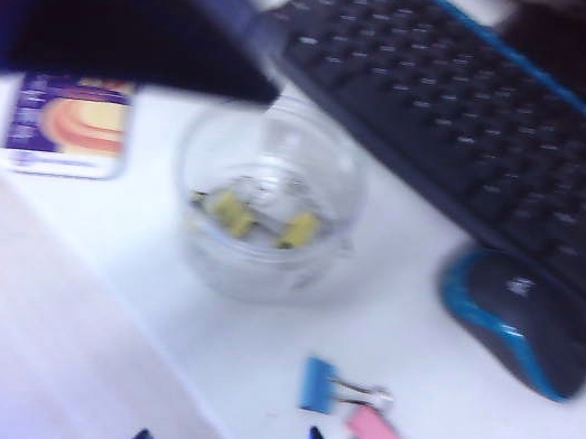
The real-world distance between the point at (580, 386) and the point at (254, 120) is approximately 25.8 cm.
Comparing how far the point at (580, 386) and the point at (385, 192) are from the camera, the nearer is the point at (580, 386).
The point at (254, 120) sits 35.7 cm from the camera.
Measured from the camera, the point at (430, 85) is 36.7 cm away.
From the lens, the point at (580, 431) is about 28.8 cm away.
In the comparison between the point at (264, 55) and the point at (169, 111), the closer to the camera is the point at (264, 55).
